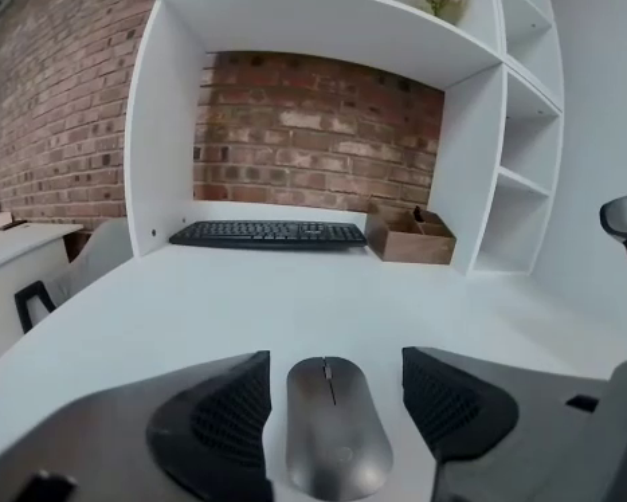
**Question:** What's the depth of the grey computer mouse @ (337, 442) in this frame, in inches? Digits only.
**Answer:** 3.5

**Question:** Find the distance between point (345, 357) and the camera. Use inches. Digits only.
**Answer:** 7.4

**Question:** how about point (361, 95), is it farther than 40 in from the camera
True or false?
**Answer:** false

**Question:** From point (278, 132), how far is the grey computer mouse @ (337, 442), in inches? Digits only.
**Answer:** 26.1

**Question:** Distance of point (379, 350) from camera < 6 in? True or false?
**Answer:** false

